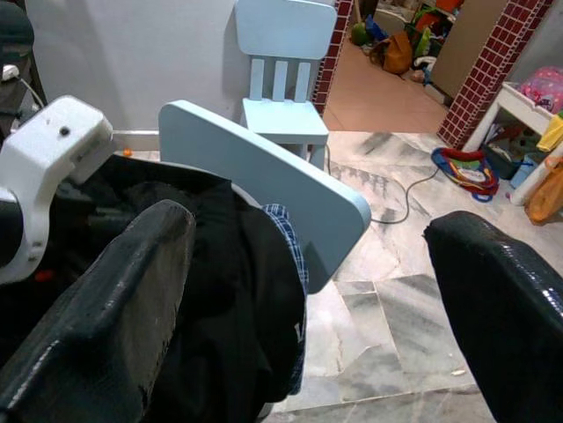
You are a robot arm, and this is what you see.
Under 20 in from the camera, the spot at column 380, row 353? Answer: No
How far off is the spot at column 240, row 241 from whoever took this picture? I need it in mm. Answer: The spot at column 240, row 241 sits about 375 mm away.
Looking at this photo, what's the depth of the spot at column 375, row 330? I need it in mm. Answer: The camera is 1094 mm from the spot at column 375, row 330.
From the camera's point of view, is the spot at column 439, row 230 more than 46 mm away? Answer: Yes
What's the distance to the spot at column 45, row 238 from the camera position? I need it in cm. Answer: 19 cm, roughly.
